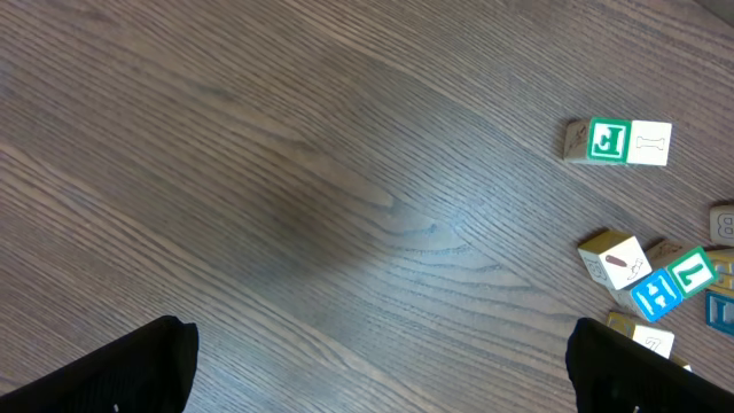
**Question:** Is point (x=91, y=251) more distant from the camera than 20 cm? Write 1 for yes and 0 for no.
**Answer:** 1

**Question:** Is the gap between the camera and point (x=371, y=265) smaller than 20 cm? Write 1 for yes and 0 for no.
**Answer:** 0

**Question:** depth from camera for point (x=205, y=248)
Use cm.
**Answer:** 29.5 cm

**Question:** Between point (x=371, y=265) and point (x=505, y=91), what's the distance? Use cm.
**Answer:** 17.4 cm

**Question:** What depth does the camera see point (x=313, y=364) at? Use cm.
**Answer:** 30.3 cm

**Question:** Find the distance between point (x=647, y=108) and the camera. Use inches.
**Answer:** 11.7 in

